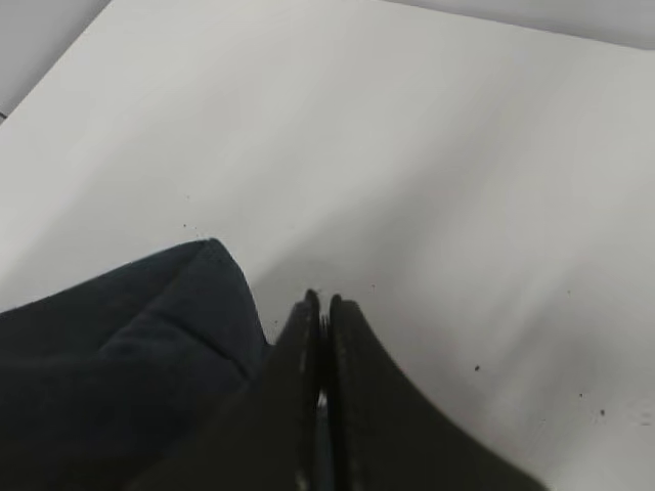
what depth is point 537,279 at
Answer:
about 23.5 cm
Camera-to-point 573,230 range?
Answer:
about 23.8 cm
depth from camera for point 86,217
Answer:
about 44.6 cm
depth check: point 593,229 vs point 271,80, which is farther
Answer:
point 271,80
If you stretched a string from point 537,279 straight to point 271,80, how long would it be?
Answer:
about 26.9 cm
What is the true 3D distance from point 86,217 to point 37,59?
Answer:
about 35.0 cm
